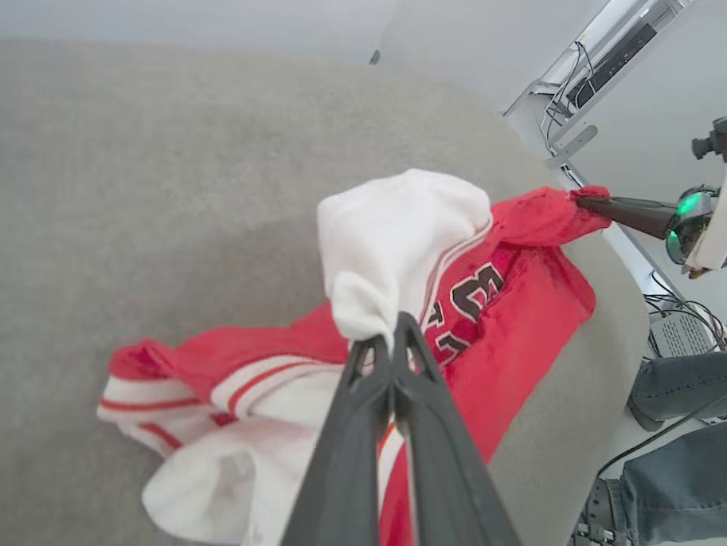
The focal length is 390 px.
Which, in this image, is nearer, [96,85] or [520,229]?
[96,85]

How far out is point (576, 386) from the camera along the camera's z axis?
0.327 m

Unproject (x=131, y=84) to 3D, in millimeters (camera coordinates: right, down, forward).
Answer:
(-158, -129, 270)

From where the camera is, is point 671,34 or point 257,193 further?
point 671,34

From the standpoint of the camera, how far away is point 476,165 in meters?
0.409

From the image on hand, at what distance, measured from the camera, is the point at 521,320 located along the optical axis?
315 millimetres

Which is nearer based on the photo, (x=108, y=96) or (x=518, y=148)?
(x=108, y=96)

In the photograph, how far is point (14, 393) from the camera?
6.25 inches

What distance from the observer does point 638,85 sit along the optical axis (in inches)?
45.34

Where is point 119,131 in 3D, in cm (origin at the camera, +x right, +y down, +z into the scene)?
(-14.9, -8.7, 24.3)

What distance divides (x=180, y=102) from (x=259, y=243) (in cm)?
12.7

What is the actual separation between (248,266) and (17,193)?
0.115 m

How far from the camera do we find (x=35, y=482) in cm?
14.9

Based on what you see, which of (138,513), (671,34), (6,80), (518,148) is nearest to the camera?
(138,513)

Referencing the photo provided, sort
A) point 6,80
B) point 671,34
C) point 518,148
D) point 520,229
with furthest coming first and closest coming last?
point 671,34 > point 518,148 > point 520,229 > point 6,80

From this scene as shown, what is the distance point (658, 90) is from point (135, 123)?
145.1cm

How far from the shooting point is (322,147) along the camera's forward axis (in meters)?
0.310

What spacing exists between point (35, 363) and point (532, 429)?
11.50 inches

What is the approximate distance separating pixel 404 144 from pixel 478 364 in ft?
0.693

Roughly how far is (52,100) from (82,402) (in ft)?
0.611

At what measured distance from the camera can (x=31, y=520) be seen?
14.3cm

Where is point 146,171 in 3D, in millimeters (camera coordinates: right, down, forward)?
(-126, -59, 234)

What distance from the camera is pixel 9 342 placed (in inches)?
6.56
